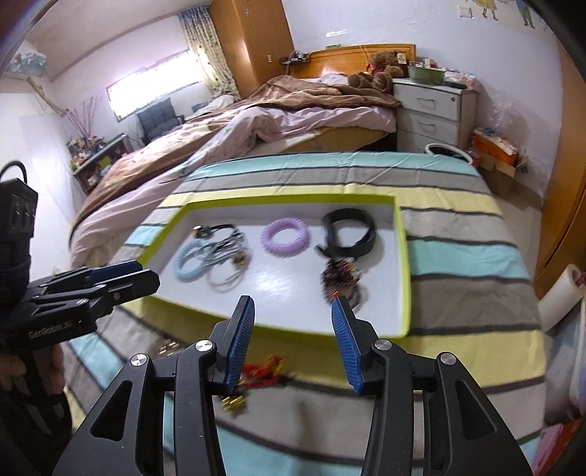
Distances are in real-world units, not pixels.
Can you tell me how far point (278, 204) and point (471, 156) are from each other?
124.0 cm

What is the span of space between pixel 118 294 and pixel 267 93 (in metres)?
2.219

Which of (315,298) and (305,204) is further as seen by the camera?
(305,204)

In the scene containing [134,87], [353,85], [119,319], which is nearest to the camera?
[119,319]

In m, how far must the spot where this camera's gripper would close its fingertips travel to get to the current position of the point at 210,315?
0.073

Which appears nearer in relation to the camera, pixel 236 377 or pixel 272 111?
pixel 236 377

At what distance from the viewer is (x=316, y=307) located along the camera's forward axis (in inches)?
7.15

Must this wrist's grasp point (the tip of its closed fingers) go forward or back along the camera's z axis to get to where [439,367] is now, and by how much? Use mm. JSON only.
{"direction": "back", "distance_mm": 69}

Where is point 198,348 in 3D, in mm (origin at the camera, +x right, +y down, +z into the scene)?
(-34, 38, 73)

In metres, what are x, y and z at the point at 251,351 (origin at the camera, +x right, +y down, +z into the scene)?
(-0.032, 0.085, 0.165)

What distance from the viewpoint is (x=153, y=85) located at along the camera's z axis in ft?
6.147

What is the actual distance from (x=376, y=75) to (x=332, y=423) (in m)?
1.402

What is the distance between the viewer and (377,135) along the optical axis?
3.421ft

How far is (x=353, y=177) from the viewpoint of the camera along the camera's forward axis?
314 millimetres

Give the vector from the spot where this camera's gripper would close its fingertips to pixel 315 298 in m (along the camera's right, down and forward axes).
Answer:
(0.020, 0.008, 0.059)

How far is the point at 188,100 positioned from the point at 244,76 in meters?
0.815

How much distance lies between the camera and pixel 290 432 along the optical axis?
0.114 meters

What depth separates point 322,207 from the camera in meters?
0.249

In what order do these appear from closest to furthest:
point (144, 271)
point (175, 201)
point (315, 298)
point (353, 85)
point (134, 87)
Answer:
1. point (144, 271)
2. point (315, 298)
3. point (175, 201)
4. point (353, 85)
5. point (134, 87)

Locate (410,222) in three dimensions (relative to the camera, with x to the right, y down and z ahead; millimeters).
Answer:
(134, -27, 228)

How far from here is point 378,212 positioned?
0.746ft

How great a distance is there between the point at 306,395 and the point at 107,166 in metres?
2.853

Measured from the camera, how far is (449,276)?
0.167m

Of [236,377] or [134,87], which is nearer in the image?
[236,377]

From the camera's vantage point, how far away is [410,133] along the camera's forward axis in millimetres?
1026

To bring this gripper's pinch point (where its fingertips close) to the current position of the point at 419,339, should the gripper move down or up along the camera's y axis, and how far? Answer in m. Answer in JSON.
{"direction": "down", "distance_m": 0.035}

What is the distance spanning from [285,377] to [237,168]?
394mm
